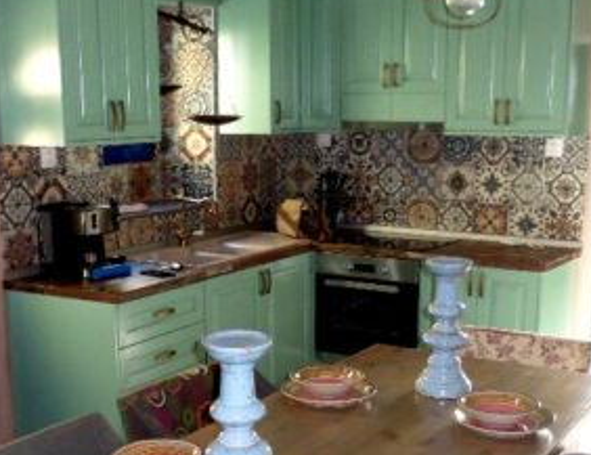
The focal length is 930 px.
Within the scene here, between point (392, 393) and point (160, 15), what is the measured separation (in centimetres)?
267

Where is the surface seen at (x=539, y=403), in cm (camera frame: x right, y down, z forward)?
(71, 51, 265)

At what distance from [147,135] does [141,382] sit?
110 centimetres

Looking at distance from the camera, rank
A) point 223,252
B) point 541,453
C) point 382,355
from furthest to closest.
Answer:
point 223,252 > point 382,355 > point 541,453

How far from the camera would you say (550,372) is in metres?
3.02

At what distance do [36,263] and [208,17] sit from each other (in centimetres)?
172

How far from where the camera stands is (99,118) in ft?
12.9

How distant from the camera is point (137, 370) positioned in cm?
387

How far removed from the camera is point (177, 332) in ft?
13.5

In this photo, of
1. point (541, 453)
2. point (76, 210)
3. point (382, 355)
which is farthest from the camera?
point (76, 210)

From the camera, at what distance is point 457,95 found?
15.8 feet

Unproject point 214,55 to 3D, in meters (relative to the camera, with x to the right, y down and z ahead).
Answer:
(-0.43, -0.91, 5.12)

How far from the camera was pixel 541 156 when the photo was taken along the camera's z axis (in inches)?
197

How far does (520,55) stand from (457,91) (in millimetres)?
355

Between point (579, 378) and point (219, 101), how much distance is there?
281 centimetres

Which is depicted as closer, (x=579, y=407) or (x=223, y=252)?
(x=579, y=407)

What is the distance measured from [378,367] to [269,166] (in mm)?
2780

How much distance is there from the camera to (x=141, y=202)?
4.76 meters

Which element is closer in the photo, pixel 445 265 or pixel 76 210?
pixel 445 265

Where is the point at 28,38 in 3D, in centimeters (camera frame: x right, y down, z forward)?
(-105, -74, 379)

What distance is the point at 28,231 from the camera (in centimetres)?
410

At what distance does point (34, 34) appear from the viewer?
3765 mm

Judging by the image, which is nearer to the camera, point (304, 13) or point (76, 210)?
point (76, 210)
